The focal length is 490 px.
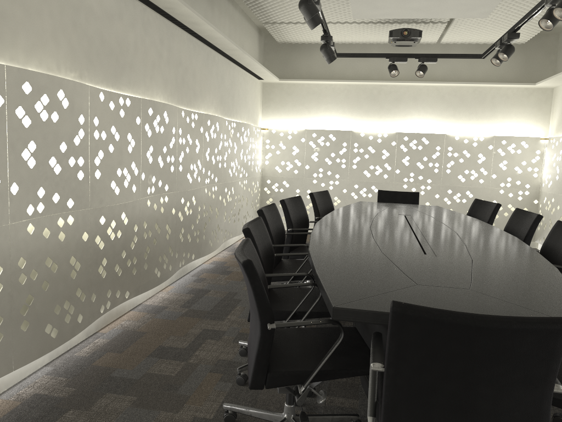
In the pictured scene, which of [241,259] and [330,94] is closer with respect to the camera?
[241,259]

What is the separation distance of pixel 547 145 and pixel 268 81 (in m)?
3.59

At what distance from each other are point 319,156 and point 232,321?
376cm

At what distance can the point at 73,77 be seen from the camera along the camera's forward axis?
2.52 meters

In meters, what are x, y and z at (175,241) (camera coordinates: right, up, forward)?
(-0.83, -0.24, 3.84)

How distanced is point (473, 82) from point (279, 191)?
2.80 m

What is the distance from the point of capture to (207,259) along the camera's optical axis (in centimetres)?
483

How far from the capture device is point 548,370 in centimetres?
118

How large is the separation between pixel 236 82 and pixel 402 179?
2.51 m

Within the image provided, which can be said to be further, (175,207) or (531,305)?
(175,207)

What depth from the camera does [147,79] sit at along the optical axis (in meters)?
3.32

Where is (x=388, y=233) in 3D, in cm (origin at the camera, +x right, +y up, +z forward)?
(63, -13, 286)

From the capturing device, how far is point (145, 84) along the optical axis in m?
3.30

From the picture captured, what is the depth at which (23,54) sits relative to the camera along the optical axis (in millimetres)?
2151

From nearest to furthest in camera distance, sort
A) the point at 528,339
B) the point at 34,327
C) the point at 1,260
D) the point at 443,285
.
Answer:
the point at 528,339, the point at 443,285, the point at 1,260, the point at 34,327

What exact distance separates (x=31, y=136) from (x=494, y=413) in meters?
2.05

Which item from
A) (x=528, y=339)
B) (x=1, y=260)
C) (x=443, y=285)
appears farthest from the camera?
(x=1, y=260)

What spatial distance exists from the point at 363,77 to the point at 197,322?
14.6 ft

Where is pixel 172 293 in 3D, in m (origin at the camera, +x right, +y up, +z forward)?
(-0.83, -0.63, 3.70)

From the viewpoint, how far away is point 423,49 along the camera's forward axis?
627 centimetres

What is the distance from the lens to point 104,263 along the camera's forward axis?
2930 mm

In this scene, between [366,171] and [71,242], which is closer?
[71,242]

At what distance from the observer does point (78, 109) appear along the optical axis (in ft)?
8.06
